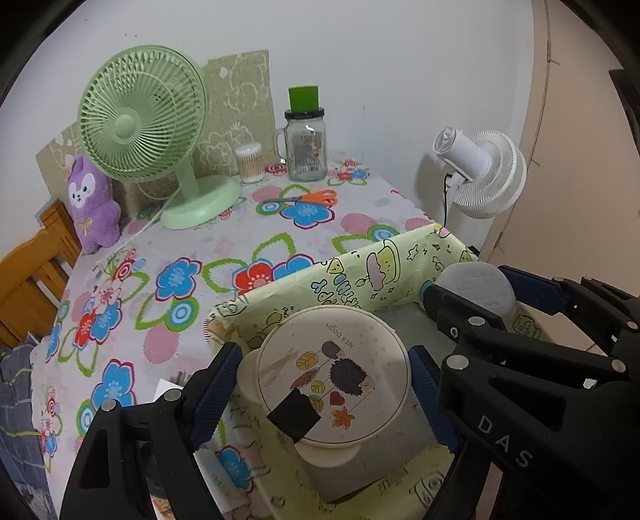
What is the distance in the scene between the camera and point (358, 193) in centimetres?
41.4

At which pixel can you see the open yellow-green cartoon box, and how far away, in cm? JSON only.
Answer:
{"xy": [360, 268], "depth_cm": 18.0}

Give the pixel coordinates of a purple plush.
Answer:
(92, 204)

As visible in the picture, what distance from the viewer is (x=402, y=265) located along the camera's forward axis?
0.657ft

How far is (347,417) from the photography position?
93mm

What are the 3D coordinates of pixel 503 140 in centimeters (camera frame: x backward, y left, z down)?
(-46.1, -49.9, -38.5)

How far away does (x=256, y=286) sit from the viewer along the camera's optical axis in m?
0.282

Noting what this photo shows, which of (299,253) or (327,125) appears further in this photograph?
(327,125)

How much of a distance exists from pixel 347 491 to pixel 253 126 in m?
0.610

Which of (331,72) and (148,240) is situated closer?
(148,240)

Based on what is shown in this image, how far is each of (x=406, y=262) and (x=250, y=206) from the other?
11.92 inches

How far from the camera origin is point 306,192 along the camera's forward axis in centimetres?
42.4

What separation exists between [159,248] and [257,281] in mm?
209

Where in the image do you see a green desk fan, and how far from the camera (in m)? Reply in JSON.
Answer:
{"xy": [148, 128], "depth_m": 0.208}

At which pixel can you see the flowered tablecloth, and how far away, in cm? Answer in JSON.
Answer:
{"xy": [168, 256], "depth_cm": 32.8}

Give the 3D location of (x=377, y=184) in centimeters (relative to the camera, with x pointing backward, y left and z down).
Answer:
(-43.7, -10.4, -18.2)

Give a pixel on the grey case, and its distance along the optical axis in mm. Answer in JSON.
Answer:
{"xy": [478, 288], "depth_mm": 117}

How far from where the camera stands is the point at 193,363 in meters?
0.217

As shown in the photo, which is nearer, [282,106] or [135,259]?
[135,259]

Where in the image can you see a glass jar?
(306, 148)

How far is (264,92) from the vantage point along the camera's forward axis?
39.8cm

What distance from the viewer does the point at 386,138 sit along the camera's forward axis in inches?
22.84

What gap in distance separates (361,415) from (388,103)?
2.221 ft
